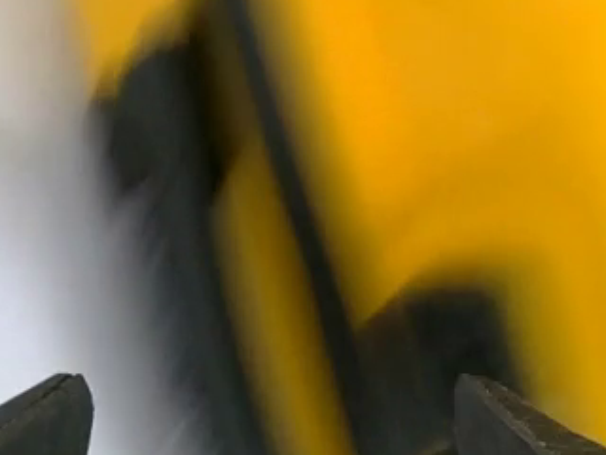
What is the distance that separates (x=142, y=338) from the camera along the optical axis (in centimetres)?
31.1

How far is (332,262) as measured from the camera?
0.18 metres

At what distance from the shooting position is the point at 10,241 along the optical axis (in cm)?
27.6

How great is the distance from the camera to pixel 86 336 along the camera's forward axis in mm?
293

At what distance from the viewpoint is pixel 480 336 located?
16.5 centimetres

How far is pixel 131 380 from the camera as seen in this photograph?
305mm

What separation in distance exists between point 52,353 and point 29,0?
132 mm

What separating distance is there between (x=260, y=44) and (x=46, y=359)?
0.16 metres

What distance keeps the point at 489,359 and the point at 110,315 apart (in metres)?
0.18

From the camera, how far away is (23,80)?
11.15 inches

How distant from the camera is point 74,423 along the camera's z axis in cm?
13.7

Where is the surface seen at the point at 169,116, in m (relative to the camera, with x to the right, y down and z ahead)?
(-0.036, -0.029, 0.203)

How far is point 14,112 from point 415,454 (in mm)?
198

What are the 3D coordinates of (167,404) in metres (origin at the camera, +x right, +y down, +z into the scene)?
(-0.059, 0.077, 0.316)

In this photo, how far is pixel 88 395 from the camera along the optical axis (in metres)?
0.15

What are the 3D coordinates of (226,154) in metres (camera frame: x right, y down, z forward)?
(-0.020, -0.019, 0.199)
